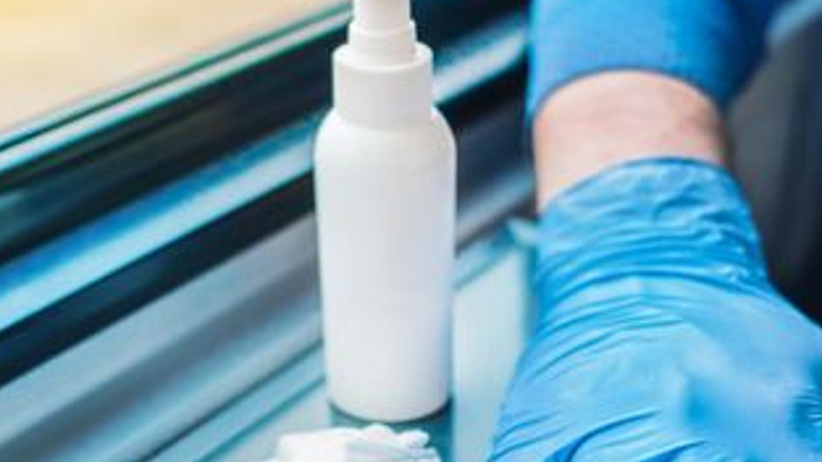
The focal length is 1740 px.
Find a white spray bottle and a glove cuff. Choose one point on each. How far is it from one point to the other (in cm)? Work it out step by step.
White spray bottle: at (387, 216), depth ≈ 46.8 cm
Glove cuff: at (649, 232), depth ≈ 53.9 cm
Offset across the image ≈ 8.6 cm
Depth offset = 53.9 - 46.8 = 7.1 cm
Straight-line distance = √(offset across the image² + depth offset²) = √(8.6² + 7.1²) = 11.2 cm
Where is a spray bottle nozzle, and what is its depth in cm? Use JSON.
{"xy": [382, 19], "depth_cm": 44.3}
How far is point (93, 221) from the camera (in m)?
0.540
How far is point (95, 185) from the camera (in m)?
0.533
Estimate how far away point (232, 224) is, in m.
0.560
